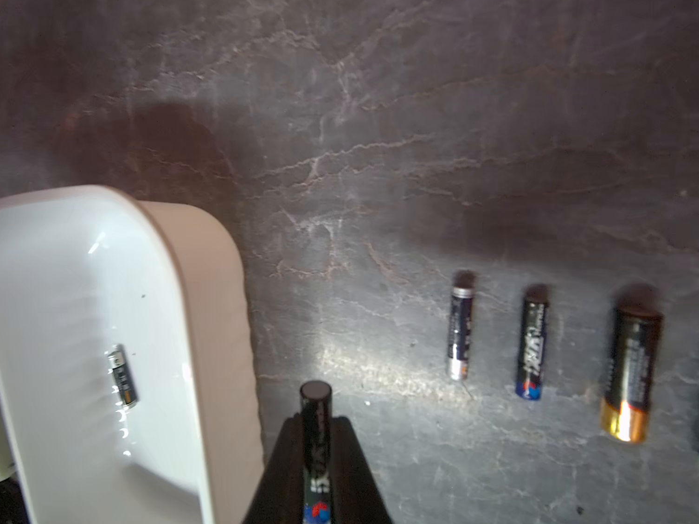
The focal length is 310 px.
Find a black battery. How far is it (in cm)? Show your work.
Position in the image: (531, 354)
Endpoints: (527, 399), (535, 294)
Apparent span = √((535 − 527)² + (399 − 294)²) = 105 px
Actual span ≈ 4.3 cm
Distance from the camera = focal length × actual span / apparent span = 310 × 4.3 / 105 = 12.7 cm
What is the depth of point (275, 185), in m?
0.176
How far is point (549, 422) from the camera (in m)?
0.145
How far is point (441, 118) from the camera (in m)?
0.141
